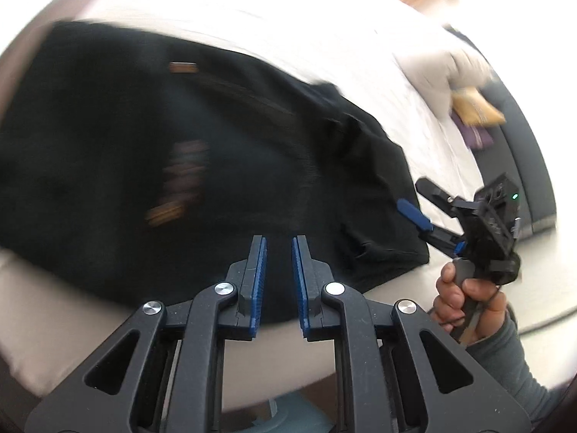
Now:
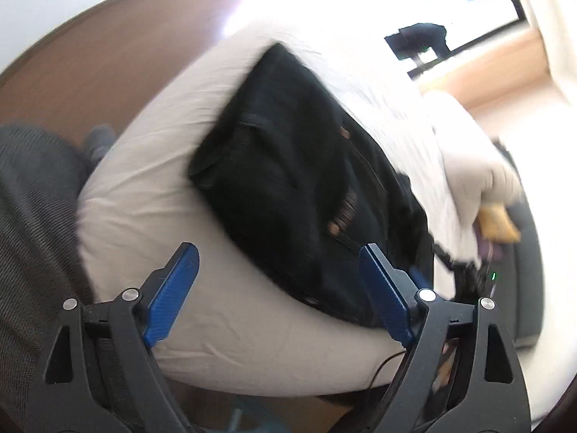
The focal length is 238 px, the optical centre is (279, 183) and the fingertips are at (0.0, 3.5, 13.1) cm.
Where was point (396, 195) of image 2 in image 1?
[314, 111]
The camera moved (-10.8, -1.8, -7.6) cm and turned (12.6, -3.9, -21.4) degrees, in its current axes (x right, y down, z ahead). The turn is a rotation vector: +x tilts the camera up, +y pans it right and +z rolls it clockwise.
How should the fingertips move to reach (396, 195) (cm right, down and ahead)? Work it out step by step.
Same point in image 1: (314, 111)
Lens distortion: too large to triangulate
Depth by eye ~ 32.2 cm
Right of the camera ~ 17.2 cm
Down from the camera ~ 1.8 cm
From the fingertips = (right, down, depth) - fingertips = (17.2, 1.8, 32.2) - (0.0, 3.5, 13.1) = (17.2, -1.7, 19.1) cm
Between the fingers? no
